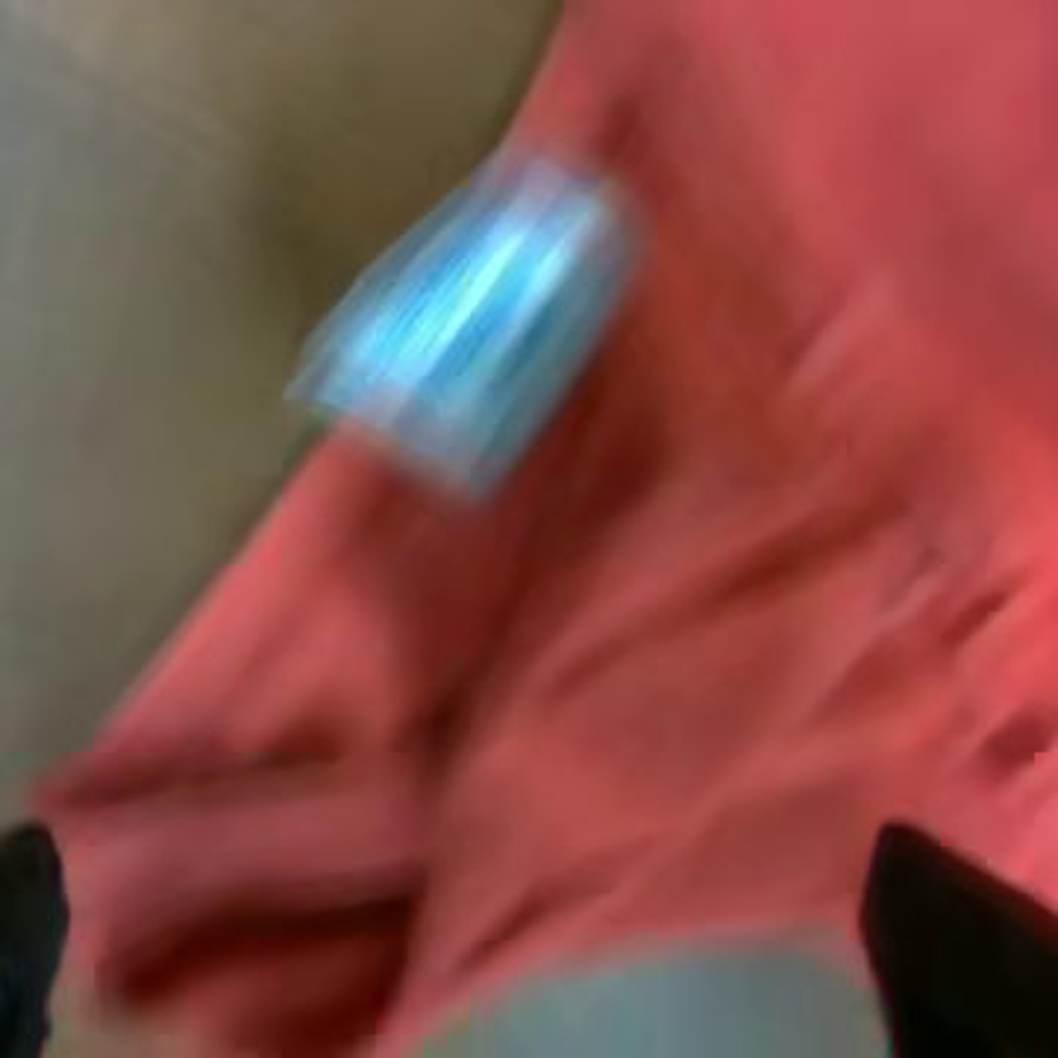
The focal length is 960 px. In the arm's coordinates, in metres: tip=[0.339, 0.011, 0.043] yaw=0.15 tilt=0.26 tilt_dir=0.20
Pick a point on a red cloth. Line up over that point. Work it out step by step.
Red cloth: pixel (988, 251)
Where the gripper would land: (371, 605)
Offset right in the image: about 0.099 m
Offset up in the image: about 0.048 m
Image right, in the arm's axes = (cos(yaw), sin(yaw)) = (cos(0.15), sin(0.15)) = (0.989, 0.149)
Image up, in the arm's axes = (-sin(yaw), cos(yaw)) = (-0.149, 0.989)
Move = offset right * image right + offset up * image up = 0.099 * (0.989, 0.149) + 0.048 * (-0.149, 0.989) = (0.091, 0.062) m
Goal = tip + move = (0.339, 0.011) + (0.091, 0.062) = (0.430, 0.073) m
Length of the move = sqrt(0.091^2 + 0.062^2) = 0.110 m
Lined up before moving (within 0.02 m)? 0.110 >= 0.02, so no
